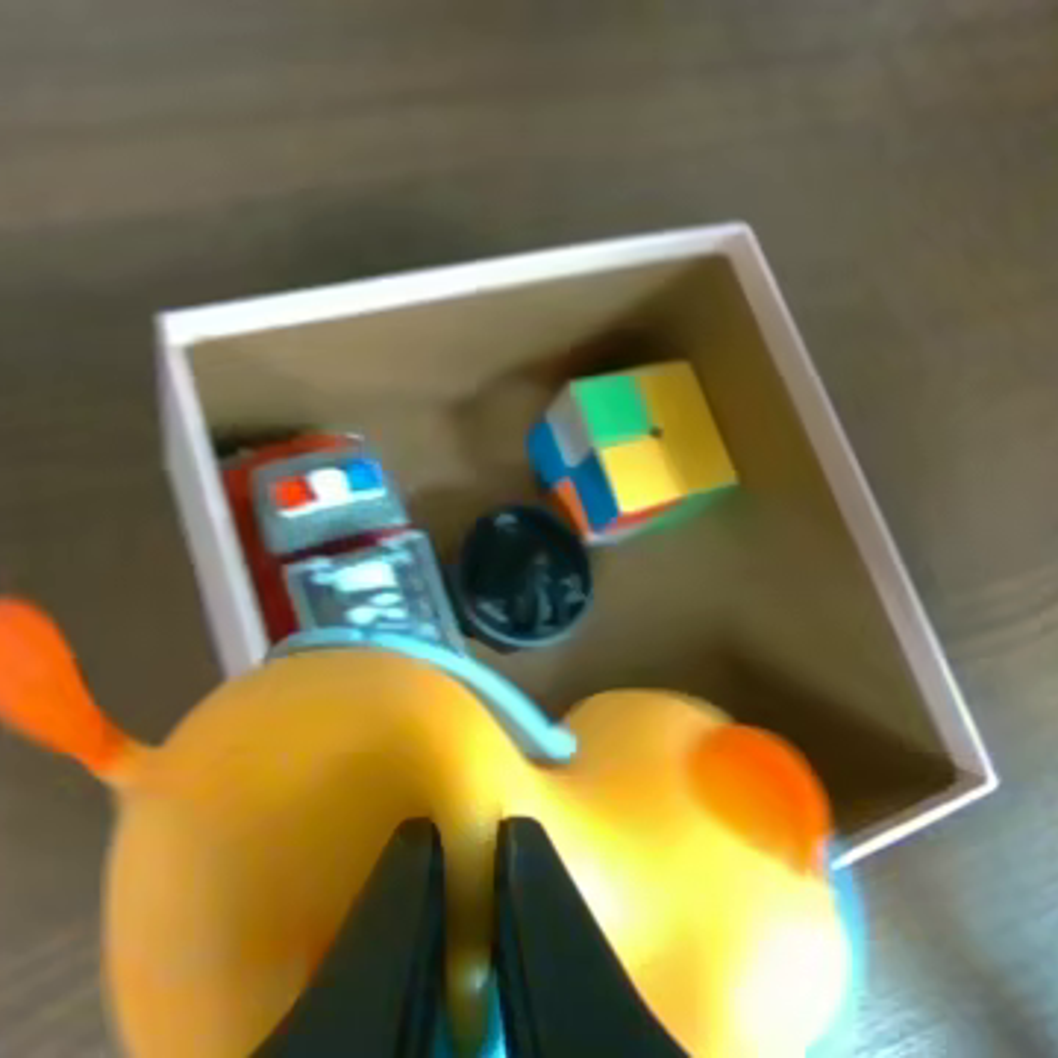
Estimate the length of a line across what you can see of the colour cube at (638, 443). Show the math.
True size ≈ 6.4 cm
Opposite edges: (544, 483), (710, 414)
Size in the image = sqrt((710 - 544)^2 + (483 - 414)^2) = 180 px
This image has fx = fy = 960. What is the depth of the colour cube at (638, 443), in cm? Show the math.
Depth = focal length * true size / size in the image = 960 * 6.4 / 180 = 34.1 cm
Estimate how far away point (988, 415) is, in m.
0.446
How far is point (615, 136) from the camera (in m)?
0.441
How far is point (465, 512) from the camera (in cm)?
35.7
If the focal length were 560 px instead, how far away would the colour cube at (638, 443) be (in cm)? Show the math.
Depth = focal length * true size / size in the image = 560 * 6.4 / 180 = 19.9 cm
